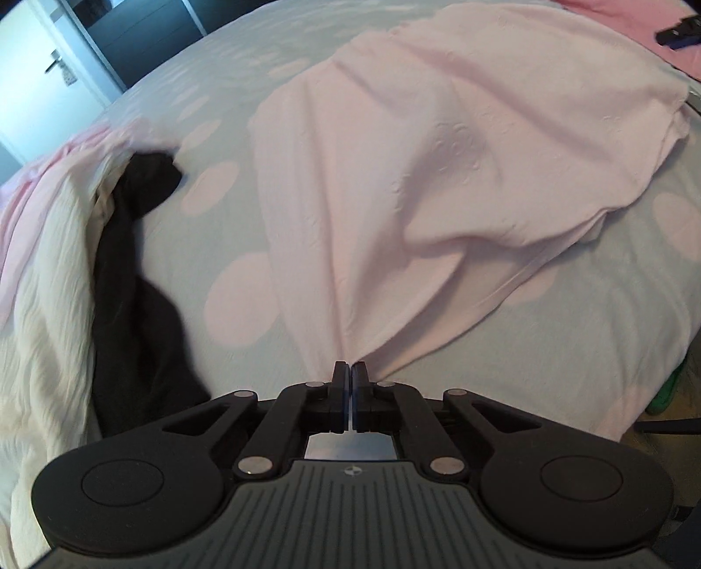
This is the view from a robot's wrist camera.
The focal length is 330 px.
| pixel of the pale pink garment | (438,174) |
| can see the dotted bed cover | 1. |
